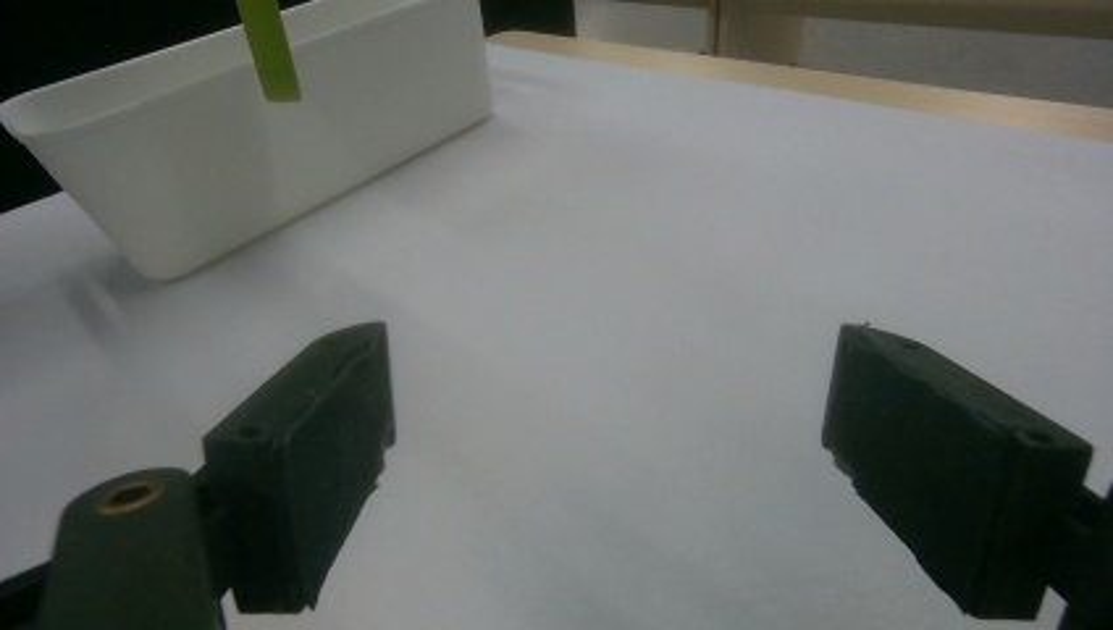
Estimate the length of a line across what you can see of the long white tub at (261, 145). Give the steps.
True span ≈ 25.5 cm
Edge pixels: (69, 195), (486, 60)
Span in pixels = √((486 − 69)² + (195 − 60)²) = 438 px
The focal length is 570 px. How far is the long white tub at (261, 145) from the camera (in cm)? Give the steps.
Distance = focal length × true span / span in pixels = 570 × 25.5 / 438 = 33.2 cm
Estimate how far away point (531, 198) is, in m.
0.343
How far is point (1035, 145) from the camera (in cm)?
31.3
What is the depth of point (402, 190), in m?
0.370
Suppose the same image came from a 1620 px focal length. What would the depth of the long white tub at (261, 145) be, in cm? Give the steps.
Distance = focal length × true span / span in pixels = 1620 × 25.5 / 438 = 94.3 cm
